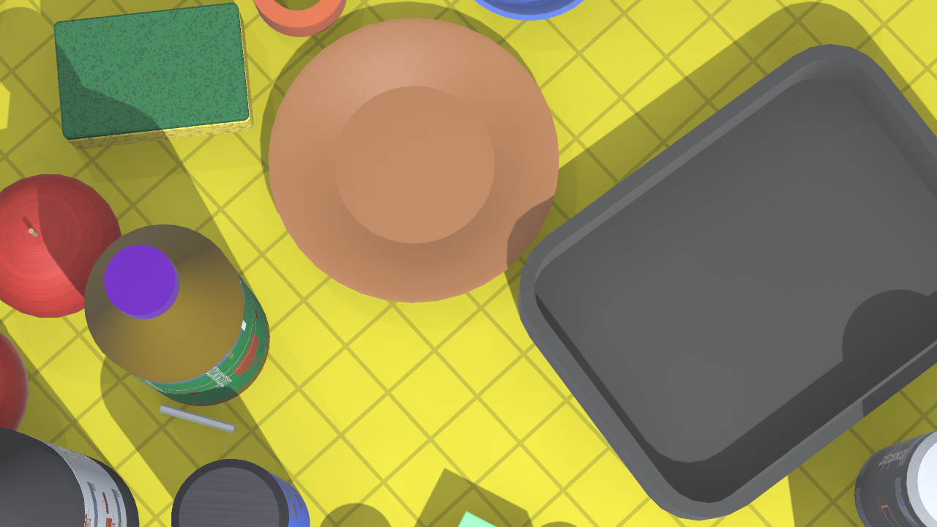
distance from the bottle at (176, 315) to the sponge at (153, 76) is roughly 210mm
The surface at (687, 228) and the tray at (749, 284) sit about 44mm from each other.
A straight line from the surface at (700, 420) to the plate at (413, 160) would be 201mm long.
Looking through the camera, the tray at (749, 284) is about 1062mm away.
